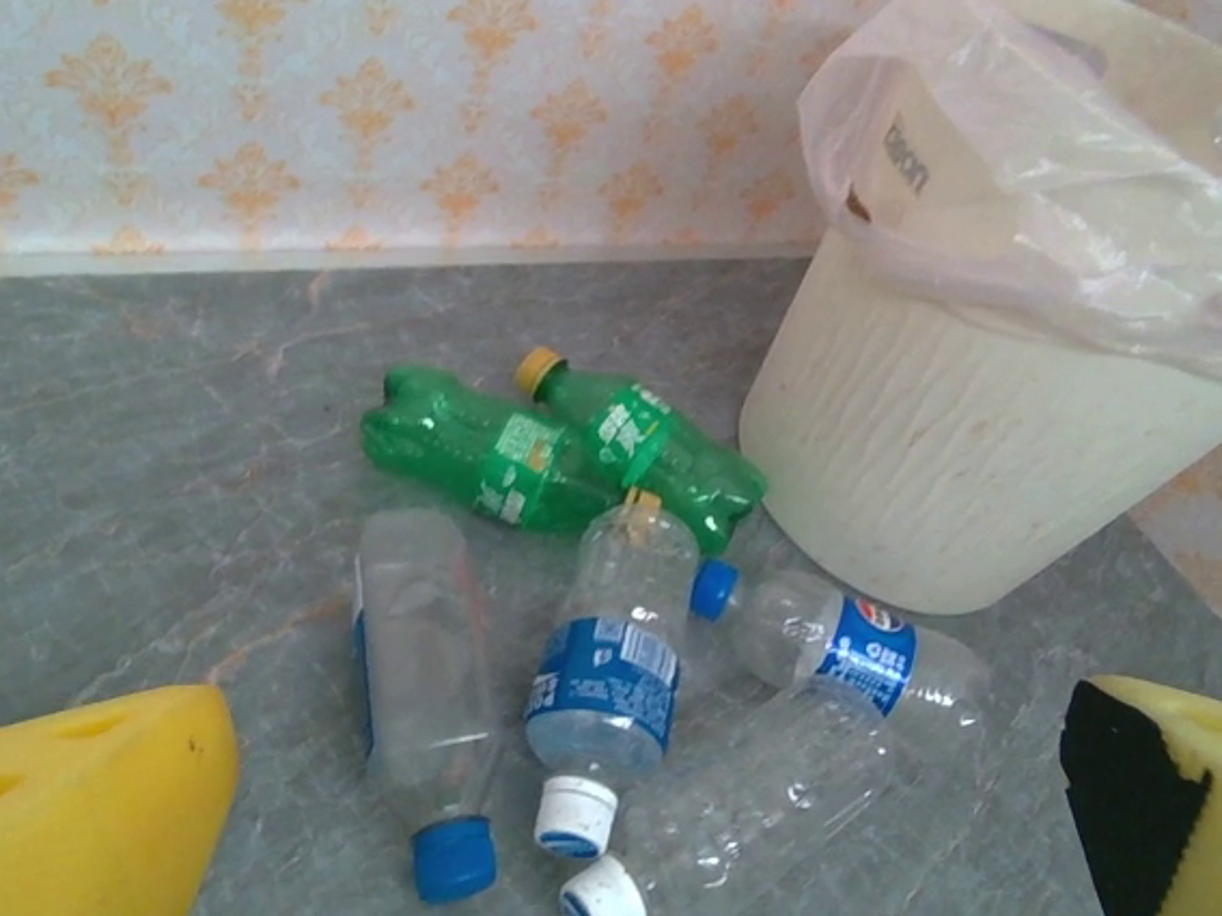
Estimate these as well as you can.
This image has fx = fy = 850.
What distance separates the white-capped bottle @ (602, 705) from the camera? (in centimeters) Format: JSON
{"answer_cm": 35.0}
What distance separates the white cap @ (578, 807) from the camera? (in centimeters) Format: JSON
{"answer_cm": 33.5}
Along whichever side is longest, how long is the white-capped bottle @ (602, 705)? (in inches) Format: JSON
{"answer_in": 6.7}
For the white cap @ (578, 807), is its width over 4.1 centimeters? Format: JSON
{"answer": false}
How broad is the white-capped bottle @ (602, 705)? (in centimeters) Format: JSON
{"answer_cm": 6.1}
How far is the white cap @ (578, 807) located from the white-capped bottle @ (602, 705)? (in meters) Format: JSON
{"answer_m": 0.039}
